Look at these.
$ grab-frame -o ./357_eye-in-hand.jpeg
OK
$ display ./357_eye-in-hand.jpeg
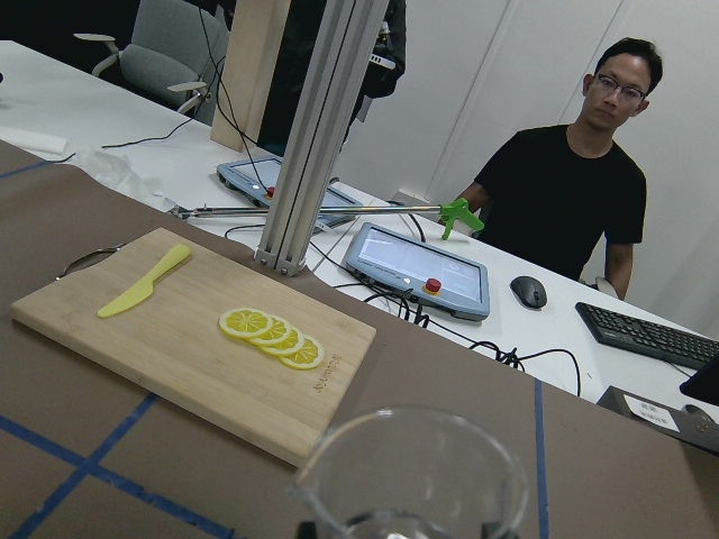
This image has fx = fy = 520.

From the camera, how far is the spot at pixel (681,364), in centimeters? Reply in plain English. About 115.3cm from the camera.
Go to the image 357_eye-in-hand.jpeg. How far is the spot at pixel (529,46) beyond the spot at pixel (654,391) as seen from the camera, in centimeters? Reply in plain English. 124.0cm more distance.
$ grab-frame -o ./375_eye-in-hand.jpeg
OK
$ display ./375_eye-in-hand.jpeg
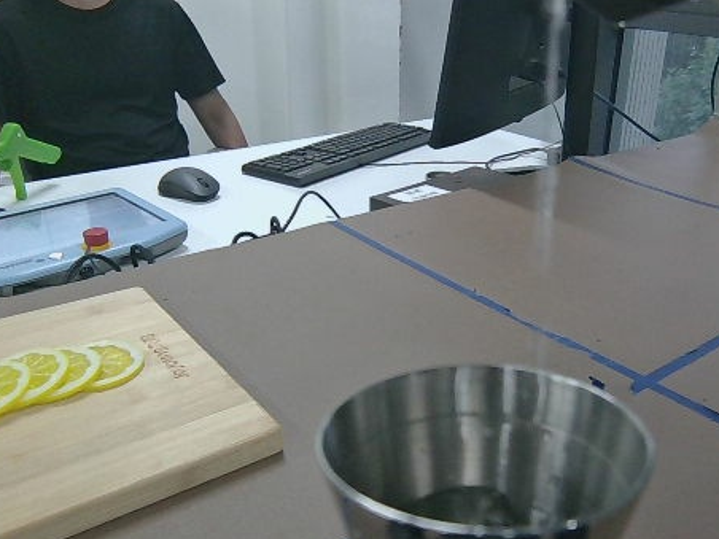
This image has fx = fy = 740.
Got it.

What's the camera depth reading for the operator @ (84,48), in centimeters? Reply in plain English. Estimated at 165.7cm.
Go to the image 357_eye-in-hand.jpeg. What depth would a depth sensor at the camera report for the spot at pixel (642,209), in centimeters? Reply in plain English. The depth is 165.8cm.
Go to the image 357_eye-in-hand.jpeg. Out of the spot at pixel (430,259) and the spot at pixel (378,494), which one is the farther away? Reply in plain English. Probably the spot at pixel (430,259).
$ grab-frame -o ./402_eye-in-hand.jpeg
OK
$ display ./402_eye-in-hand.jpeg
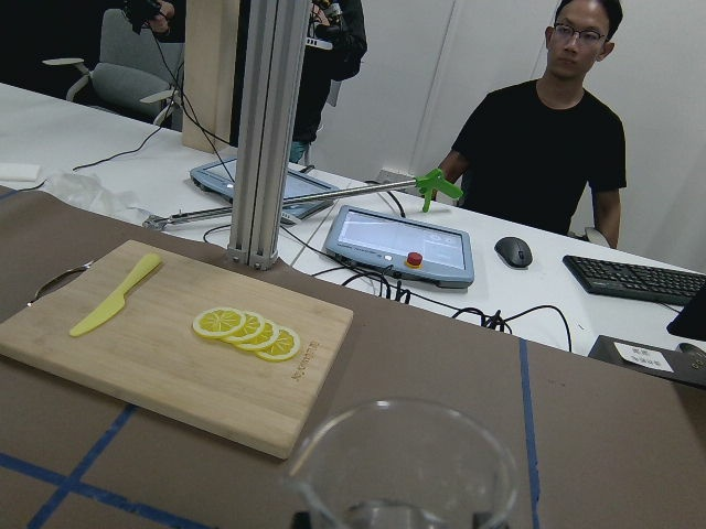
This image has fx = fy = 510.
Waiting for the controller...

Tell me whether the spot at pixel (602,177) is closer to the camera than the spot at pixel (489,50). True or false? true
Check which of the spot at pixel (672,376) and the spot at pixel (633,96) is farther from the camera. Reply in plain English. That would be the spot at pixel (633,96).
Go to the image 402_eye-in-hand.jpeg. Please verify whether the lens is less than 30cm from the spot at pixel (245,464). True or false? false
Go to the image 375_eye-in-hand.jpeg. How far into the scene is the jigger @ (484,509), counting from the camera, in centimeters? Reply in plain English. 14.4cm from the camera.
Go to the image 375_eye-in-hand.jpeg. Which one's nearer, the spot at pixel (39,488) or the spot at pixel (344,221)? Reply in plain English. That's the spot at pixel (39,488).
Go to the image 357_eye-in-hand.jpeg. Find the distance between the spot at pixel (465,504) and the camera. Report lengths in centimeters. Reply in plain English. The camera is 17.3cm from the spot at pixel (465,504).
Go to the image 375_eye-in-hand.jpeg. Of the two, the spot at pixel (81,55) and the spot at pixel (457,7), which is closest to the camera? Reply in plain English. Looks like the spot at pixel (457,7).
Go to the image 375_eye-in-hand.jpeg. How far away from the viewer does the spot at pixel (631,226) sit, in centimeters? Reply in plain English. I'd estimate 79.0cm.
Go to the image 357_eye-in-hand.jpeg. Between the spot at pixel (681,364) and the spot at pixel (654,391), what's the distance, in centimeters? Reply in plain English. Roughly 19.3cm in a straight line.
